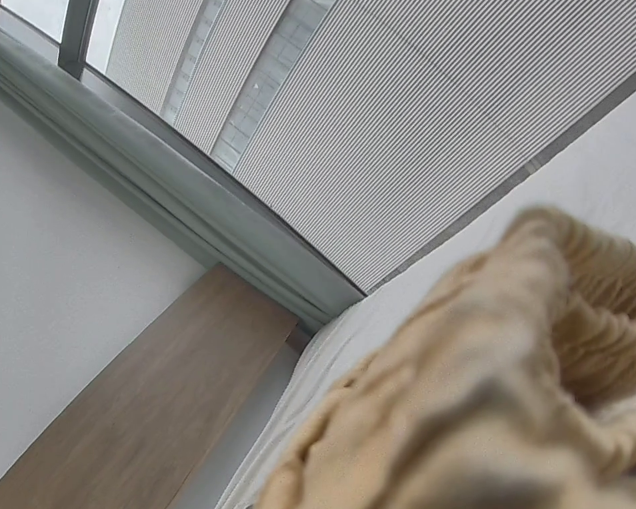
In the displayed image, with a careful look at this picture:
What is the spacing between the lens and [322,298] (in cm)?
121.9

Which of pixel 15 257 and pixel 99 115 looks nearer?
pixel 15 257

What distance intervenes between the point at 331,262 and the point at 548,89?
2.823 feet

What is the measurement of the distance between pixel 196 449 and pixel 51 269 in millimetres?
772

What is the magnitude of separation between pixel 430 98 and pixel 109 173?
1159mm

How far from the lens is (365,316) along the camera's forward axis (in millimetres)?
982

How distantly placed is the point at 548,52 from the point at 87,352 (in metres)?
1.496

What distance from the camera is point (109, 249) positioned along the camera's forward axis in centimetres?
114.3

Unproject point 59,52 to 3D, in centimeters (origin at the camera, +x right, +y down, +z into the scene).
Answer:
(-108.6, -94.3, 119.8)

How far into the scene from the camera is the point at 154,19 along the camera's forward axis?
3.526 feet

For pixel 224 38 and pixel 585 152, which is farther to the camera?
pixel 224 38

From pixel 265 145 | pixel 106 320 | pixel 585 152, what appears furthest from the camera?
pixel 265 145

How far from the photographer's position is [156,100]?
1243mm

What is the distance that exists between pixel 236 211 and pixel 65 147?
866mm

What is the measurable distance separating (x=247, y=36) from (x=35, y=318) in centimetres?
108.7

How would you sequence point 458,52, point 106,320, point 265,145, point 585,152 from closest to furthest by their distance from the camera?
point 585,152 → point 458,52 → point 106,320 → point 265,145

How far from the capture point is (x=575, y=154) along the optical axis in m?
0.635

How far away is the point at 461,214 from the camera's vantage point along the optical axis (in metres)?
0.995

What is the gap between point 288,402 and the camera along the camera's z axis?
926 mm

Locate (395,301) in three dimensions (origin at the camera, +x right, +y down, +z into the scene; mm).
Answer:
(203, 117, 889)

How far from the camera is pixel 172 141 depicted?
1.230 metres

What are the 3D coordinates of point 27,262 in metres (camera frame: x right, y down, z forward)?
(-0.965, -0.016, 0.932)
